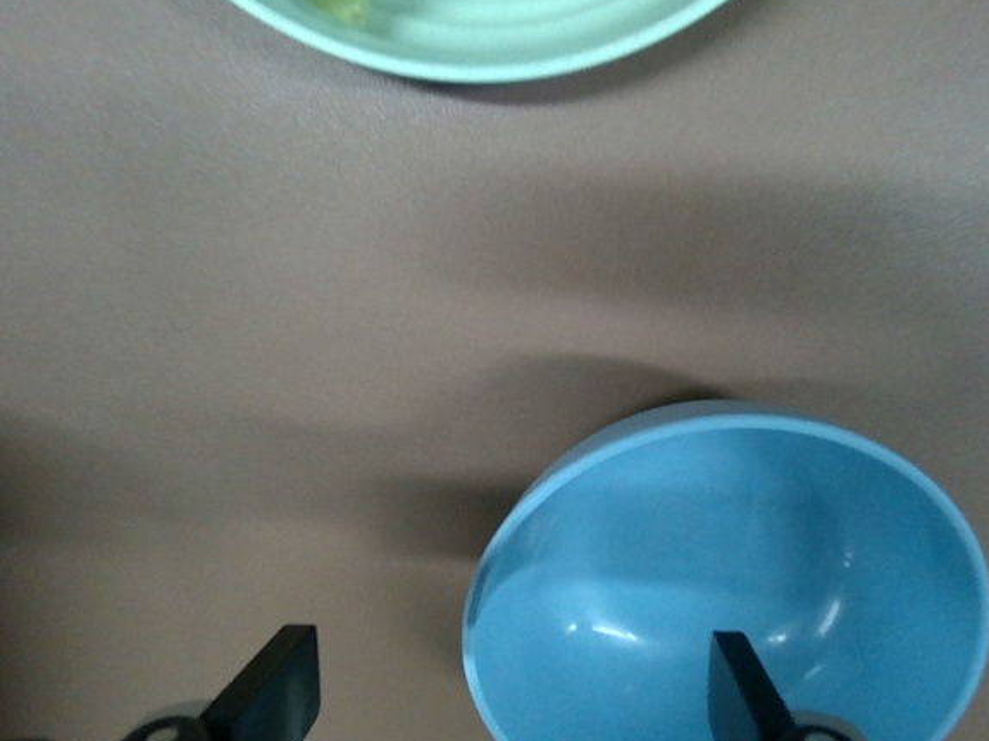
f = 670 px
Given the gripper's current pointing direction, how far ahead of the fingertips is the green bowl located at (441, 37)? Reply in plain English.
The forward offset of the green bowl located at (441, 37) from the gripper's fingertips along the approach axis is 1.0 cm.
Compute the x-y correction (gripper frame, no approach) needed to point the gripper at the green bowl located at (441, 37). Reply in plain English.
To line the gripper up with the green bowl located at (441, 37), it should move 1.8 cm left and 15.3 cm up.
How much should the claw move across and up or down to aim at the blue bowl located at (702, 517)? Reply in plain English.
The sideways and vertical offset from the gripper's axis to the blue bowl located at (702, 517) is 5.7 cm right and 2.4 cm up.
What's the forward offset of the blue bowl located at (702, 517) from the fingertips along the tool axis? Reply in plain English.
The fingertips would draw even with the blue bowl located at (702, 517) after a forward move of 5.3 cm.
